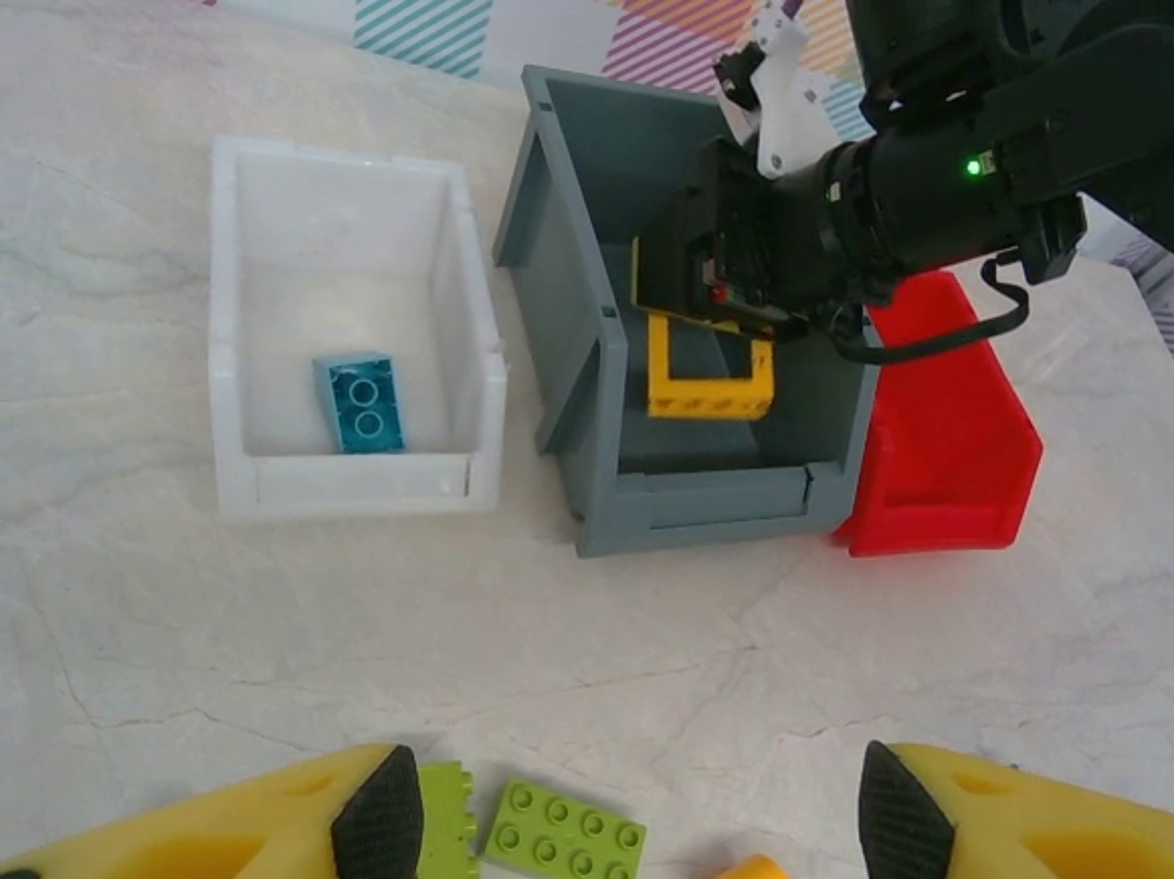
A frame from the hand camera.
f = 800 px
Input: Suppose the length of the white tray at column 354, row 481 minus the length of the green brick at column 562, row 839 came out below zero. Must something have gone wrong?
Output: yes
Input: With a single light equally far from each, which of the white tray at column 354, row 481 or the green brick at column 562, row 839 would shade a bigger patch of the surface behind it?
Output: the white tray
